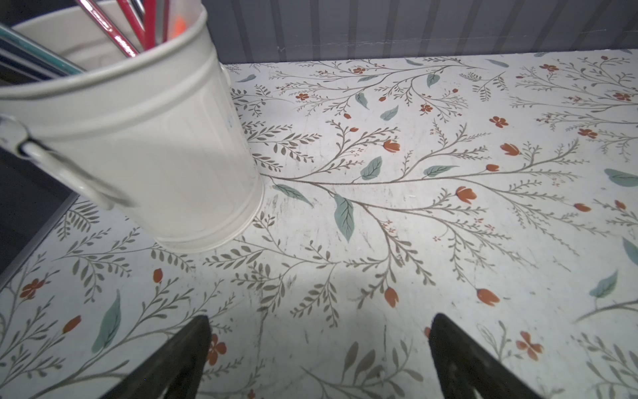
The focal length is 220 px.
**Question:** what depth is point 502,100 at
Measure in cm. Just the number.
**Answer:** 25.0

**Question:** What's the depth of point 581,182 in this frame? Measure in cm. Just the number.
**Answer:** 18.0

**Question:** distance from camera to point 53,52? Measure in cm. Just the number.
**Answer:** 10.8

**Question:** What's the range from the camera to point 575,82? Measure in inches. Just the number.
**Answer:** 10.3

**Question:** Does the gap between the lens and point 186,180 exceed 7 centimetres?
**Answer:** yep

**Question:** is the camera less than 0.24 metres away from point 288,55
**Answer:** nope

